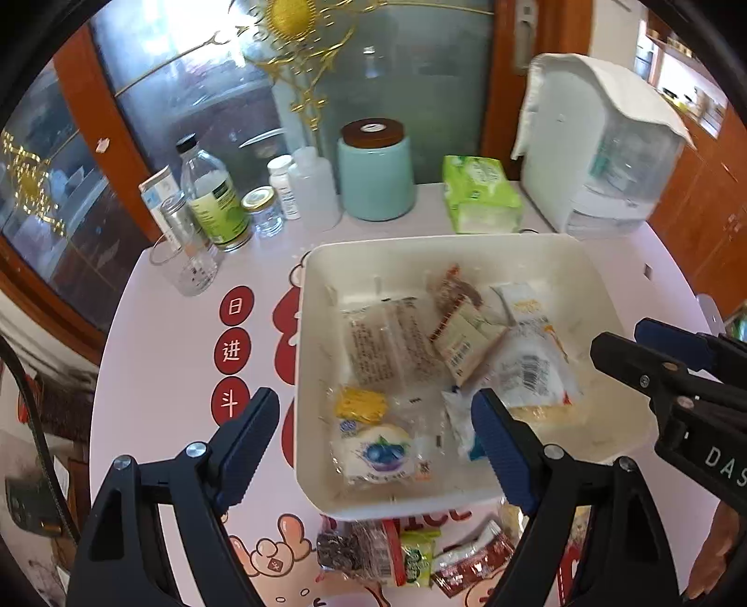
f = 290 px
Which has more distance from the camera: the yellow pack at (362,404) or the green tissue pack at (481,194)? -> The green tissue pack.
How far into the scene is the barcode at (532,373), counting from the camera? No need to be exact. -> Approximately 20 cm.
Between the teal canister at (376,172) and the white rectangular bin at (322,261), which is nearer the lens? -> The white rectangular bin.
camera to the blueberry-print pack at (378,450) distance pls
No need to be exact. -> Approximately 22 cm.
